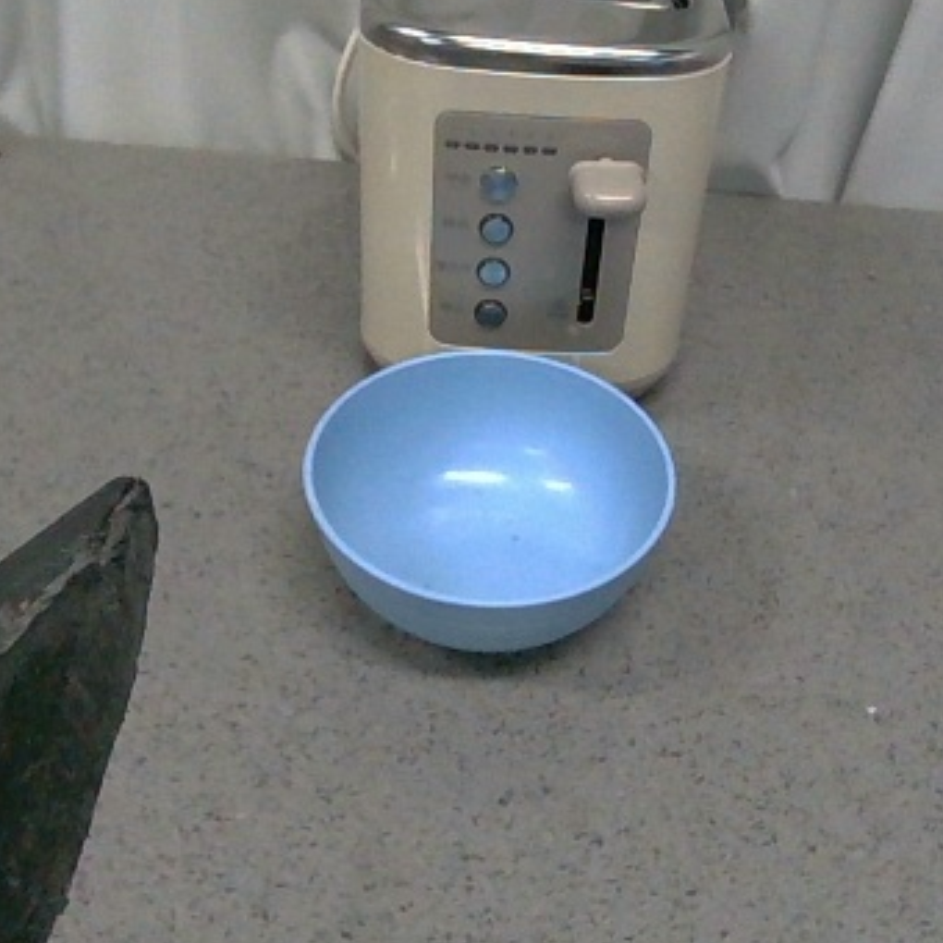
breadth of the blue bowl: 13.0cm
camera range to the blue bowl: 46.5cm
